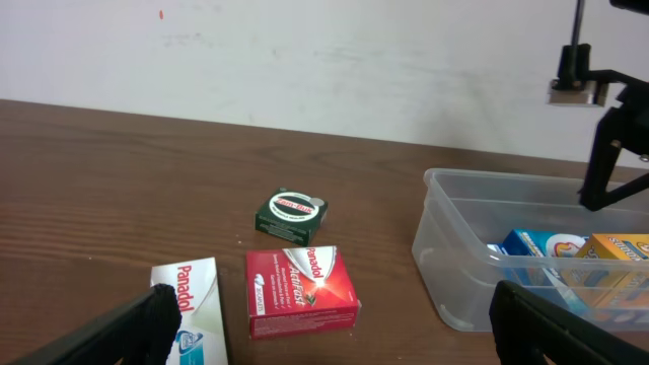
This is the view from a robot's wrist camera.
[request] Compute the norm of the vector from the spot at x=229, y=55 to the spot at x=315, y=133. Report lengths in cm. Roughly is fine. Don't use digits.
[reply] Twenty centimetres.
[request] From where this photo was taken, how far away is the spot at x=56, y=276 (cm)? Roughly is fine. Don't use digits.
[reply] Twenty-eight centimetres.
[request] In the actual world, the spot at x=267, y=185 is how far from the spot at x=279, y=253 (cm)? Roughly is fine. Don't use digits.
[reply] Sixteen centimetres.
[request] Of the spot at x=183, y=85 and the spot at x=279, y=253, is the latter farther from the camera?
[reply] No.
[request] whats closer to the camera the spot at x=267, y=185 or the spot at x=425, y=28
[reply] The spot at x=267, y=185.
[request] Estimate how far from the lens the spot at x=315, y=133 is. Report lengths in cm. Roughly is fine. Don't use digits.
[reply] Sixty-two centimetres.
